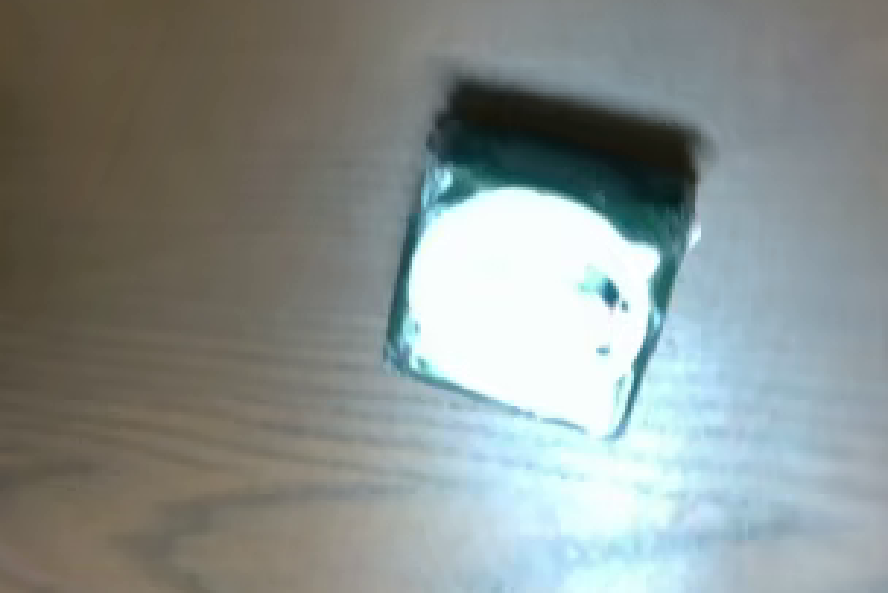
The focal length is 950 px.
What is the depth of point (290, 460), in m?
0.290
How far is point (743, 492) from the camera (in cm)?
25.6
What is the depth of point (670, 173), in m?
0.231
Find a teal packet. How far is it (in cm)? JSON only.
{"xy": [553, 208], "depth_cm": 21.5}
